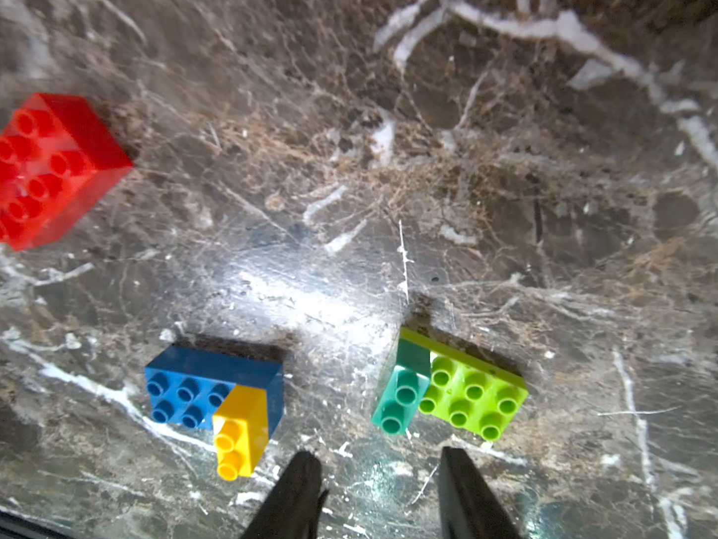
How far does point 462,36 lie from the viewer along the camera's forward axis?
0.12 m

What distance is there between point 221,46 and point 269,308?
0.10 m

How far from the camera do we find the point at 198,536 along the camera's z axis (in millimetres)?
247

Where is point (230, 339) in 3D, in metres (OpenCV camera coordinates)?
(-0.067, 0.035, 0.180)

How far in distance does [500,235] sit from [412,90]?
0.06 metres

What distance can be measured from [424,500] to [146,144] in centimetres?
22.6

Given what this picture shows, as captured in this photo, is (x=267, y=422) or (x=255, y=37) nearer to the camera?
(x=255, y=37)

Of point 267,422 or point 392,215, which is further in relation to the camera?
point 267,422

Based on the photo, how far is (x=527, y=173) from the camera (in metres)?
0.13

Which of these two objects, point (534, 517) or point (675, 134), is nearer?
point (675, 134)

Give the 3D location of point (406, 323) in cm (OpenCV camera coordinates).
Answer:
(2.3, 2.4, 15.7)

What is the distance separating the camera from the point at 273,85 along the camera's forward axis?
134mm

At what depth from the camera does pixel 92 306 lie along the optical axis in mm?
189

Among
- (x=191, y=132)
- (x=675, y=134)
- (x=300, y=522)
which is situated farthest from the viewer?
(x=191, y=132)

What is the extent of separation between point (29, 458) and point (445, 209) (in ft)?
1.07

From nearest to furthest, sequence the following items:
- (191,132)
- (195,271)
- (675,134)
(675,134)
(191,132)
(195,271)

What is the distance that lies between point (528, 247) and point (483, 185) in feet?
0.10

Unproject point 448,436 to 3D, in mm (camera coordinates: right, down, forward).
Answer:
(48, 84, 175)

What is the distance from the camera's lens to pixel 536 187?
12.7 cm

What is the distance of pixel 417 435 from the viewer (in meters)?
0.18

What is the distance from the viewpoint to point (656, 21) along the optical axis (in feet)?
0.34

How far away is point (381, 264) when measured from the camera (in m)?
0.15

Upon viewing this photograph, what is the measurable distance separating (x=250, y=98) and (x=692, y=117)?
162mm
